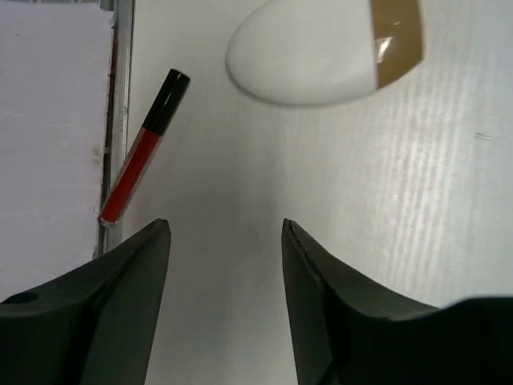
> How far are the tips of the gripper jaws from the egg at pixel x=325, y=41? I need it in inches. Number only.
4.3
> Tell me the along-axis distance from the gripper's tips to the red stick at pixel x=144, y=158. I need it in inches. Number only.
3.0
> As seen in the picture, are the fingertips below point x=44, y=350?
no
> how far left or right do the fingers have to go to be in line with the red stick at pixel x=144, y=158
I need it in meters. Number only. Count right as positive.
-0.052
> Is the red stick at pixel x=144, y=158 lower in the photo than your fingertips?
no
